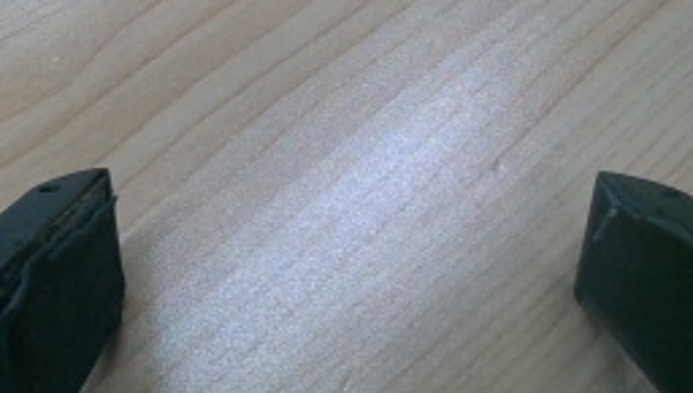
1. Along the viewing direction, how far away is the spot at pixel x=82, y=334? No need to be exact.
79 mm
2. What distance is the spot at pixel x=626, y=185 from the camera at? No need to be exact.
81 mm
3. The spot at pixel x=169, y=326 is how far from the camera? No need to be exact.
99 mm
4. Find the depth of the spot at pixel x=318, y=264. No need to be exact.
106 mm
